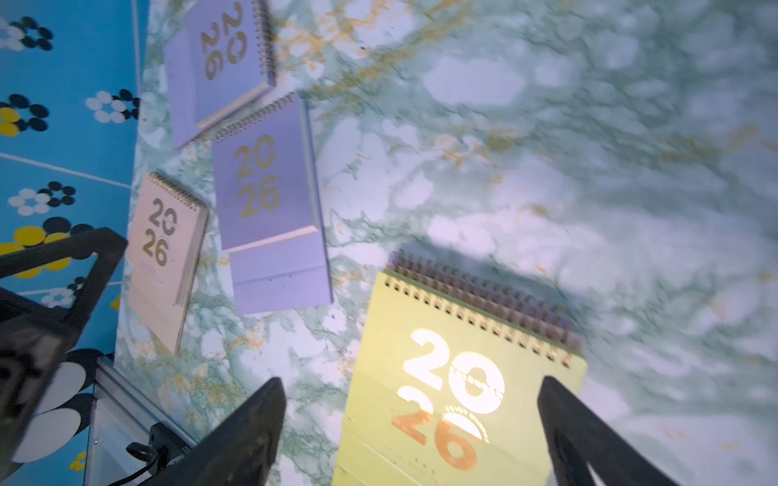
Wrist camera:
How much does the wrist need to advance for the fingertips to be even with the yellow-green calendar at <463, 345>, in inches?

The axial distance from the jaws to the yellow-green calendar at <463, 345> is 2.9 inches.

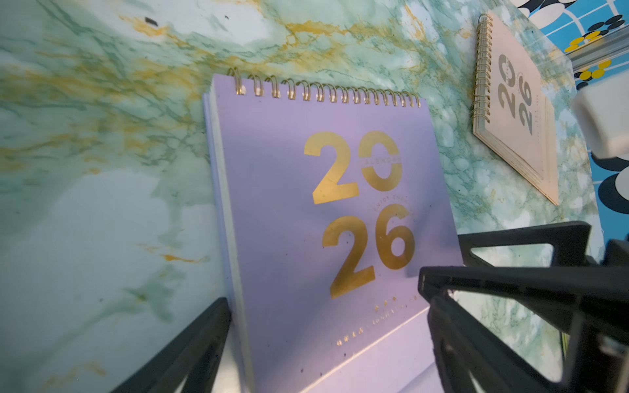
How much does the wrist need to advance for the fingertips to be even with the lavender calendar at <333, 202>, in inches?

The axial distance from the jaws to the lavender calendar at <333, 202> is 1.6 inches.

